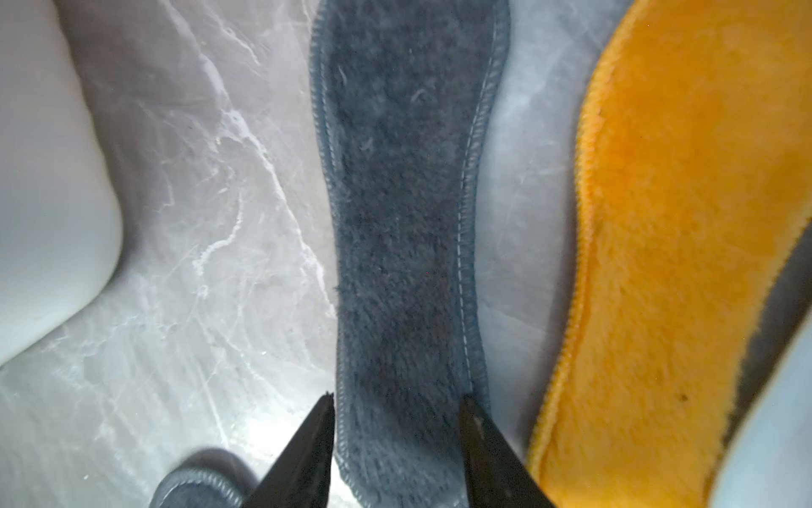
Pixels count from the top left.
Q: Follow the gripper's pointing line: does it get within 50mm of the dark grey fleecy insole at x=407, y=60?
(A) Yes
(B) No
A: B
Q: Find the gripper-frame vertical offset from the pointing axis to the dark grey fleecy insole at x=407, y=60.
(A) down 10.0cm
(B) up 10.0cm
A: B
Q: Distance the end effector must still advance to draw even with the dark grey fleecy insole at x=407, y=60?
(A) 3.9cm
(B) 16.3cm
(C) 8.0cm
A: C
